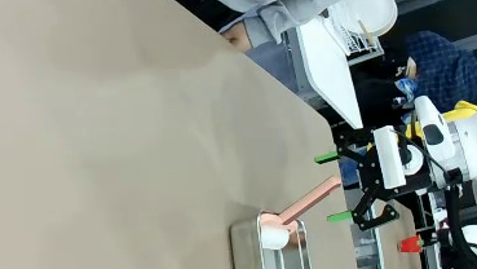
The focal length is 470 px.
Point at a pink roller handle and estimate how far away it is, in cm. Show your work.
Location: (317, 194)
Edge pixels: (281, 221), (339, 178)
Apparent size = √((339 − 281)² + (221 − 178)²) = 72 px
Physical size ≈ 11.5 cm
Depth = focal length × physical size ÷ apparent size = 470 × 11.5 ÷ 72 = 75.1 cm
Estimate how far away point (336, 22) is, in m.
1.914
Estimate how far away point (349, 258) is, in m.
1.164
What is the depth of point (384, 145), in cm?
57.2
